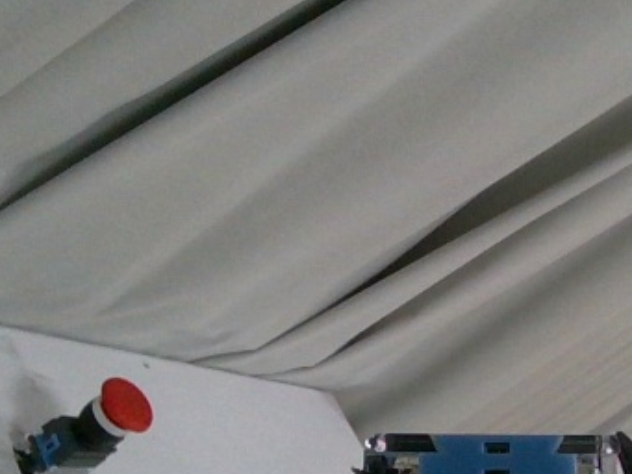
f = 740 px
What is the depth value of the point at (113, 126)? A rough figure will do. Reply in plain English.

Around 40 cm.

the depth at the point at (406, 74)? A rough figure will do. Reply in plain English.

About 48 cm.

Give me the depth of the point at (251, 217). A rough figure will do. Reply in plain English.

It's 54 cm away.

